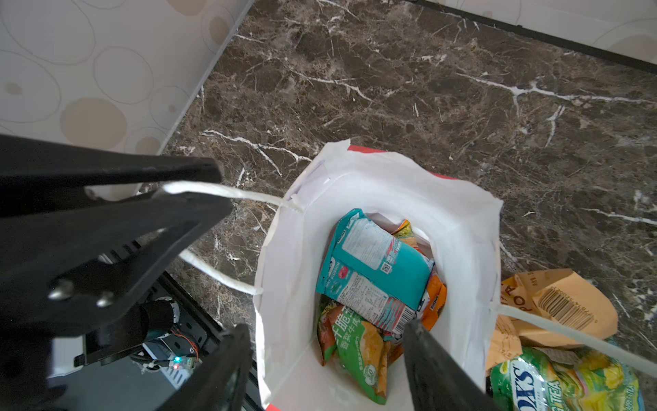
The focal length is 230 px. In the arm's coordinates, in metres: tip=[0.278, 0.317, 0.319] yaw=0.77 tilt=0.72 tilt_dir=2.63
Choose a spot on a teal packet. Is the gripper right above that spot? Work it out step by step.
Teal packet: at (373, 263)
Going straight down, the gripper lands at: (368, 279)
Offset right in the image ~ 0.007 m
Offset up in the image ~ 0.021 m
Image right, in the arm's axes = (cos(yaw), sin(yaw)) = (cos(0.77), sin(0.77)) = (0.718, 0.696)
Image up, in the arm's axes = (-sin(yaw), cos(yaw)) = (-0.696, 0.718)
Move = offset right * image right + offset up * image up = 0.007 * (0.718, 0.696) + 0.021 * (-0.696, 0.718) = (-0.010, 0.020) m
New position = tip + move = (0.278, 0.317) + (-0.010, 0.020) = (0.268, 0.337) m
Distance to move = sqrt((-0.010)**2 + 0.020**2) = 0.022 m
Lined up (within 0.02 m)? 0.022 >= 0.02, so no
